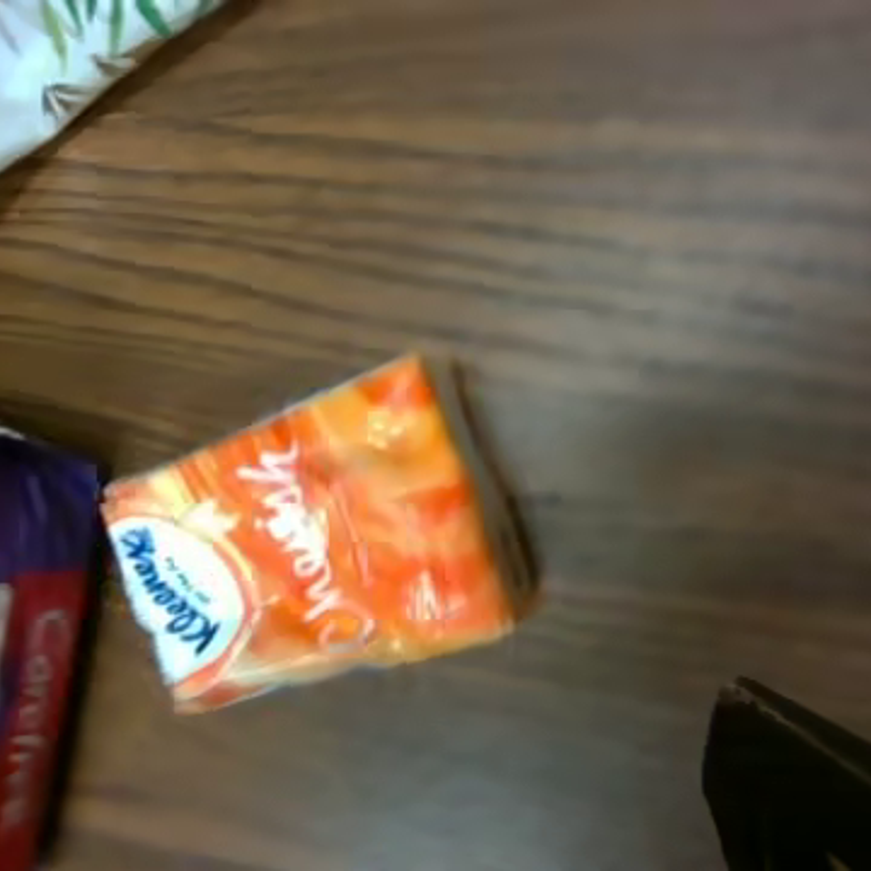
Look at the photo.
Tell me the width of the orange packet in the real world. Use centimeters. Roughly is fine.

5 cm

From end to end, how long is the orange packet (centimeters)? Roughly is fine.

8 cm

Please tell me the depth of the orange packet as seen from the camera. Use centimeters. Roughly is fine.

14 cm

